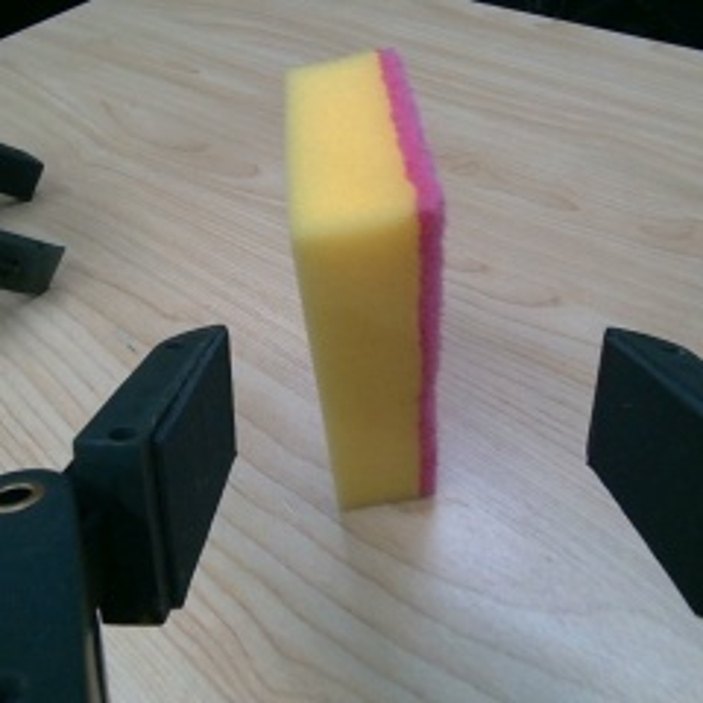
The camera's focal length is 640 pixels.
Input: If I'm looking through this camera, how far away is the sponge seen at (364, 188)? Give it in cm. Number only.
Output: 12.0
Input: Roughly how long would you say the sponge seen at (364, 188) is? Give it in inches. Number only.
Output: 4.8
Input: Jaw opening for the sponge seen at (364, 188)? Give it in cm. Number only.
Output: 2.8
